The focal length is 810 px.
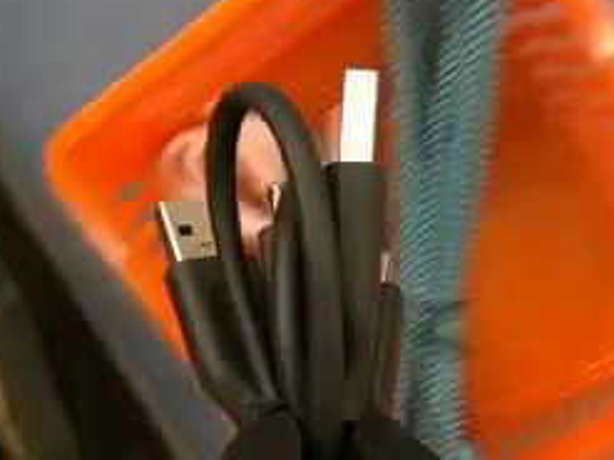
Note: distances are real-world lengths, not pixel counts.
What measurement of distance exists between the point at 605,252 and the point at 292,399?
16.1 centimetres

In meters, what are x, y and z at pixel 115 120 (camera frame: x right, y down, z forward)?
(-0.044, -0.024, 0.182)

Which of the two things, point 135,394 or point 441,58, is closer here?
point 441,58

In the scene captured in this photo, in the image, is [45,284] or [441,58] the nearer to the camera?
[441,58]

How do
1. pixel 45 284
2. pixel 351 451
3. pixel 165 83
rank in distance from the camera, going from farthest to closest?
pixel 45 284 > pixel 165 83 > pixel 351 451

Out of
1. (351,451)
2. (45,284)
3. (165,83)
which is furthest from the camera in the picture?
(45,284)

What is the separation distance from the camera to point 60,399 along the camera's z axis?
22.6 centimetres

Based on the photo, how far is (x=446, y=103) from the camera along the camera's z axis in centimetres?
18.7

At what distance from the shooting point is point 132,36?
0.752 ft

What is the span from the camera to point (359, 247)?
0.108m

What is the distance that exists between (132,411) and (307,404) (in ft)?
0.560

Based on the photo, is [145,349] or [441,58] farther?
[145,349]

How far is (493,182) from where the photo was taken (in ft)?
0.760

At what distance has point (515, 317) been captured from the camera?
0.243 metres

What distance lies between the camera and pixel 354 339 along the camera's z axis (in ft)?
0.340

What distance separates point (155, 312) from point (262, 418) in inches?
3.87

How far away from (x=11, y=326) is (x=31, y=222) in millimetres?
36

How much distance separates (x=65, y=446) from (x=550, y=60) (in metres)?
0.166

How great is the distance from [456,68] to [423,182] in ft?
0.088

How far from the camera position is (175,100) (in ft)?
0.633

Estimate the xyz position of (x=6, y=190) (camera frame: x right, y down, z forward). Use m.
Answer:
(-0.093, -0.012, 0.243)

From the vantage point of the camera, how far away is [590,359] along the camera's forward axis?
0.245m

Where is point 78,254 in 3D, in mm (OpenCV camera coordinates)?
(-72, 8, 249)
